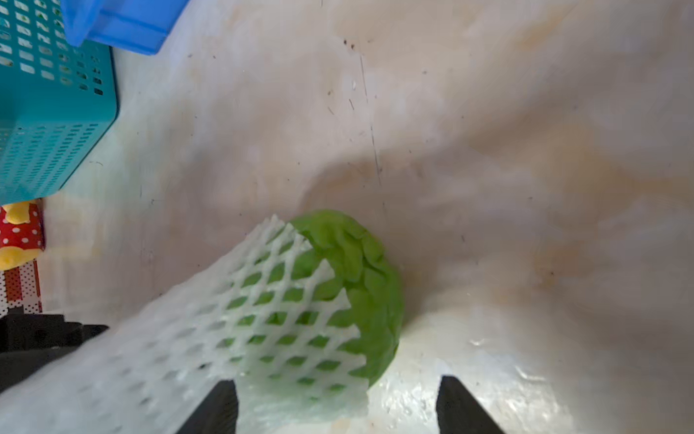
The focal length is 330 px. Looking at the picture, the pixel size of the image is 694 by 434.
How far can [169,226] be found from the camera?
0.277 metres

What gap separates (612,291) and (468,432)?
0.217 ft

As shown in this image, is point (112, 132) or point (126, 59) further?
point (112, 132)

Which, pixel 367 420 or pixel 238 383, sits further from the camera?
pixel 367 420

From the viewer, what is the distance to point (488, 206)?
0.128 metres

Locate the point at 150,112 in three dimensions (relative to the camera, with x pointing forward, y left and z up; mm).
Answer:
(289, 179, 89)

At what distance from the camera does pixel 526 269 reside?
122 mm

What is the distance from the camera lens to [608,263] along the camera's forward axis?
10.8 centimetres

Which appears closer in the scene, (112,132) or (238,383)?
(238,383)

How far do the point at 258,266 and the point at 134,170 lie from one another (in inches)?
10.71

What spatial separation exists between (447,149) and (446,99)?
19mm

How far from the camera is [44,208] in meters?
0.543

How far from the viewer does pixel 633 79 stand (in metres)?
0.102

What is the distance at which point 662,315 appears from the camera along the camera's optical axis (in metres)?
0.102

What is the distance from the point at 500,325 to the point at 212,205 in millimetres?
197

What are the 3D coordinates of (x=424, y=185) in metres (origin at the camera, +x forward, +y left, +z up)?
(0.142, -0.033, 0.013)

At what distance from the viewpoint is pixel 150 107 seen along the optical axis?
0.948ft

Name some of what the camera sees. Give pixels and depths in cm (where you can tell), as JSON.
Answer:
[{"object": "foam net", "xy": [264, 314]}, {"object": "custard apple", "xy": [359, 284], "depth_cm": 12.2}]
